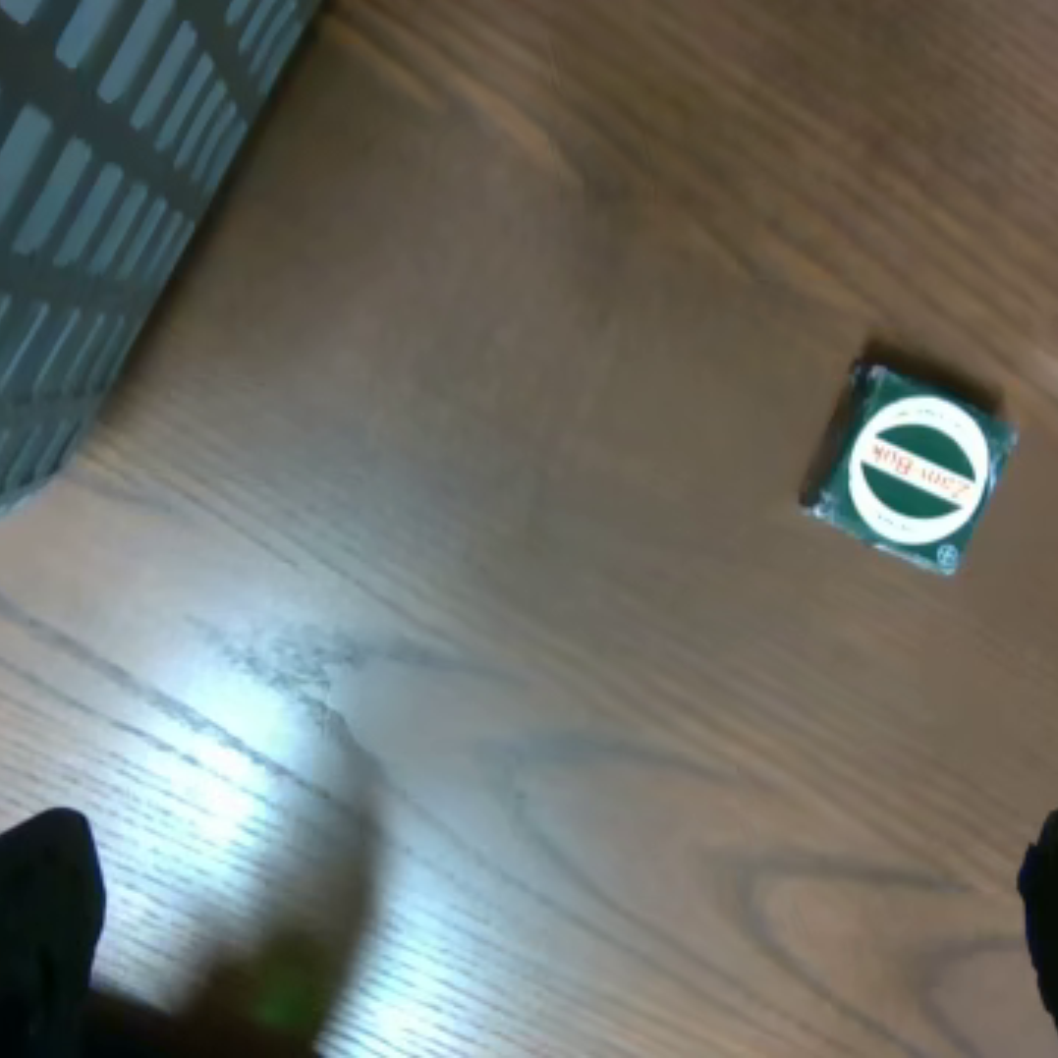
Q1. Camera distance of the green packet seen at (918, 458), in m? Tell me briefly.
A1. Estimated at 0.362 m.

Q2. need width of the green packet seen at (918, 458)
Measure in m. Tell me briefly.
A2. About 0.062 m.

